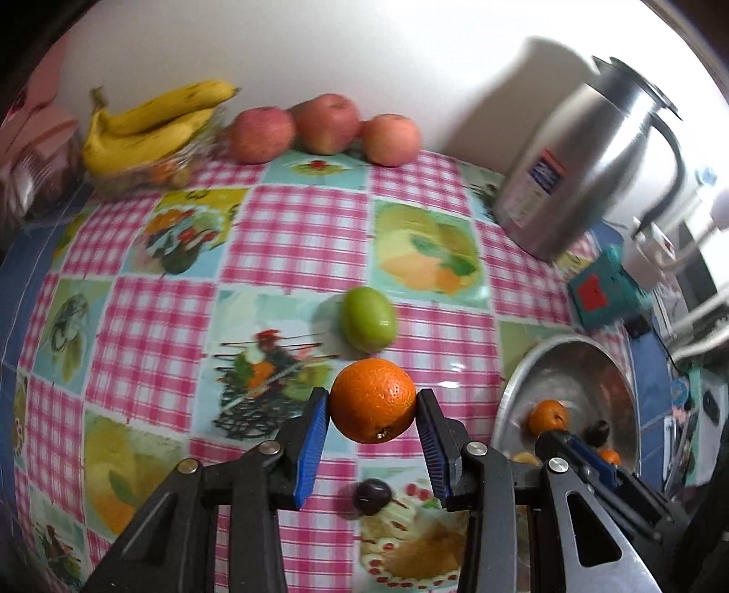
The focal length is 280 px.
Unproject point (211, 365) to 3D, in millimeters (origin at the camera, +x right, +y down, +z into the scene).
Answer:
(-118, 33, 184)

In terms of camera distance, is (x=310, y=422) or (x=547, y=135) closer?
(x=310, y=422)

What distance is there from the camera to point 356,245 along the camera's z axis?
0.800ft

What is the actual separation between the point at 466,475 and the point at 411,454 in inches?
4.95

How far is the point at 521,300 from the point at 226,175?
0.354 meters

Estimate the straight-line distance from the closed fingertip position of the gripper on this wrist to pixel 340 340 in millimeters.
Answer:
85

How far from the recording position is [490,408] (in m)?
0.209

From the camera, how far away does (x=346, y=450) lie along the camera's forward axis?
0.589 feet

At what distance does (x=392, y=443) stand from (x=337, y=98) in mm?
359

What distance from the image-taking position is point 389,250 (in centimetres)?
24.8

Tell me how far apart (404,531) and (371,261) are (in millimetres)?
221

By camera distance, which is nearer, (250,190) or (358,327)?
(358,327)

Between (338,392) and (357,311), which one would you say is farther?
(357,311)

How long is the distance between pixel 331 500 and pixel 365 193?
0.923ft

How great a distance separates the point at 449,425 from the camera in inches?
3.65

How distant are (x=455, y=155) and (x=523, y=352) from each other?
0.296m

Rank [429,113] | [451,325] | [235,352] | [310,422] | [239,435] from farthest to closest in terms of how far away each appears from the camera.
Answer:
[429,113], [451,325], [235,352], [239,435], [310,422]

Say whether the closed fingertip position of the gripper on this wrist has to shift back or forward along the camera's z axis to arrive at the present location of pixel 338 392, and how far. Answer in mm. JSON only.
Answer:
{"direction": "back", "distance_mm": 19}

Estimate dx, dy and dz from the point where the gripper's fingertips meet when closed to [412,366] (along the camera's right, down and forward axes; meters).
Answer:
(0.034, 0.000, 0.082)

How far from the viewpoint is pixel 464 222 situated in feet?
0.944

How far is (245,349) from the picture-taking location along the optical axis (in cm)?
19.4

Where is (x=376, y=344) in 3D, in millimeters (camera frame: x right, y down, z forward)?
(5, 15, 188)

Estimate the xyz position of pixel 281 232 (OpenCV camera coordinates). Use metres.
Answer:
(-0.080, -0.081, 0.236)

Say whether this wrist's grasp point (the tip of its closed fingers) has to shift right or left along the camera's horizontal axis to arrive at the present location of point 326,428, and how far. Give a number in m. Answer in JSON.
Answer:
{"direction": "left", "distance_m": 0.018}

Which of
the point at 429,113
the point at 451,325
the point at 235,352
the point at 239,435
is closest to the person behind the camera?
the point at 239,435

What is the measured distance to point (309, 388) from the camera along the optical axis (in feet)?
0.631

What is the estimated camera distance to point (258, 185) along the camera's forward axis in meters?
0.257
